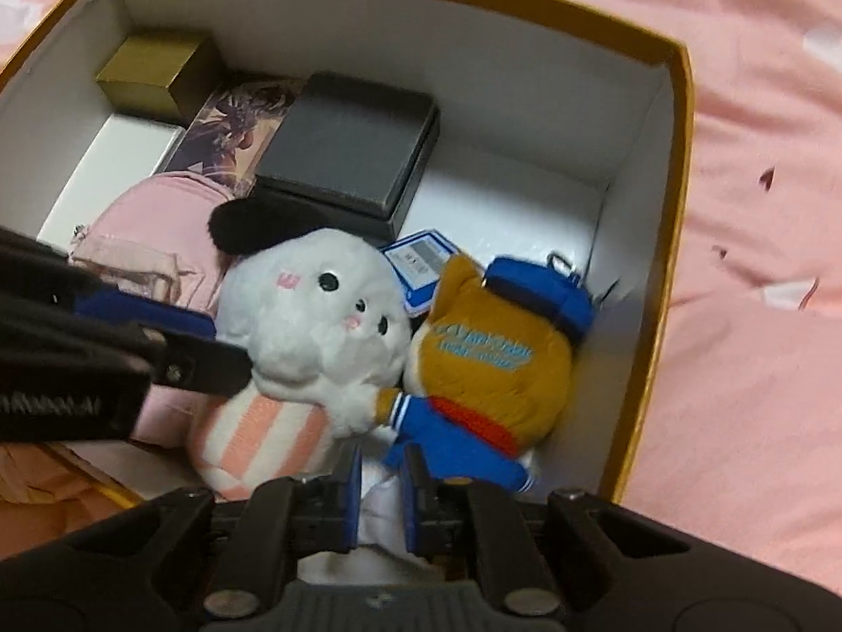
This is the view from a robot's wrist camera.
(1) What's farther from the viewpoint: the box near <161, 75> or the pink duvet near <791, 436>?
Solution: The box.
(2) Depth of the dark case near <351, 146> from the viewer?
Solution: 0.235 m.
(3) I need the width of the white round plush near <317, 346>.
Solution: 0.073 m.
